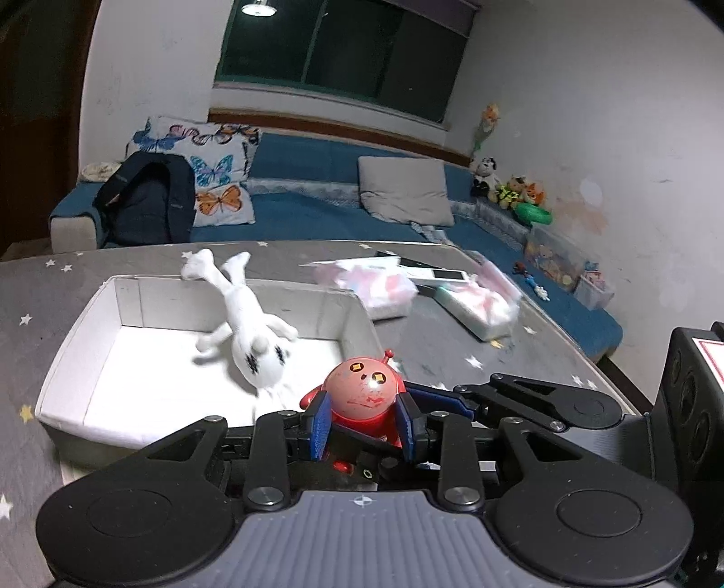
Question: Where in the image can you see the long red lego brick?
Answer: not in frame

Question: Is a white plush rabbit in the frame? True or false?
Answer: true

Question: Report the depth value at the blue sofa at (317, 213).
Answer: 1.700 meters

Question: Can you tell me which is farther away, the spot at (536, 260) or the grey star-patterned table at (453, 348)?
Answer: the spot at (536, 260)

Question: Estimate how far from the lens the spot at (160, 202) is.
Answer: 1.028 meters

